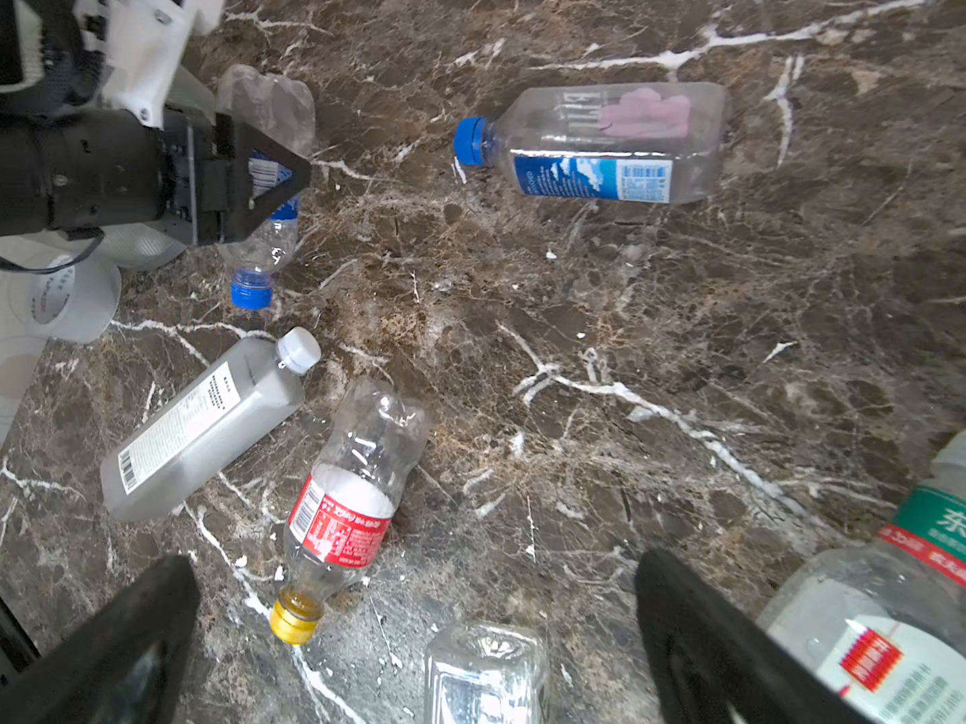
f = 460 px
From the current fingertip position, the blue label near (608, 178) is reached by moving 4.6 inches to the right, 1.4 inches up and 8.4 inches forward.
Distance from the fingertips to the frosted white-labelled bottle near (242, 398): 10.5 inches.
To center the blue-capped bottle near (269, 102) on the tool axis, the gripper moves 3.6 inches to the left and 2.8 inches up.
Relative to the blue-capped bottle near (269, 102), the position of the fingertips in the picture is lower.
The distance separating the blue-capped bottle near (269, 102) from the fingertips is 11.3 inches.
